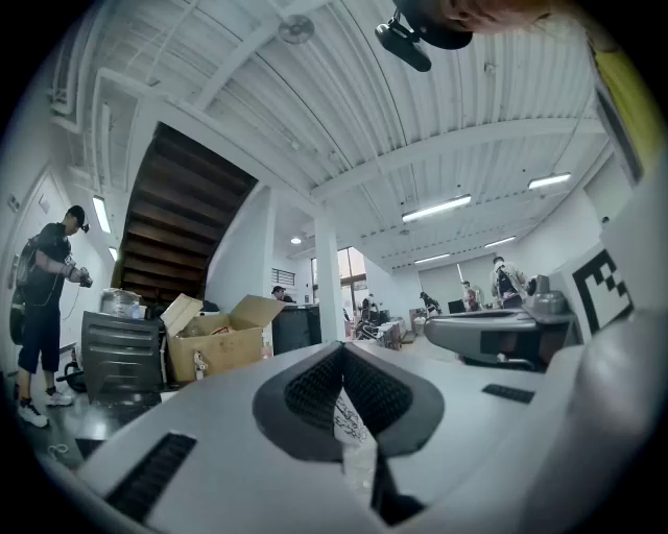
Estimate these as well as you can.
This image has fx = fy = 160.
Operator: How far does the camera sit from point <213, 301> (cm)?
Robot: 191.9 cm
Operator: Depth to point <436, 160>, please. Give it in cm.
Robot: 165.2 cm
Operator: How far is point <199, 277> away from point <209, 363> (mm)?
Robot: 1986 mm
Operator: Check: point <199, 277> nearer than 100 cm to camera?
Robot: nope
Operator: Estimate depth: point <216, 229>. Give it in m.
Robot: 1.797 m
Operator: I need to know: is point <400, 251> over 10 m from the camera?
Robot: nope
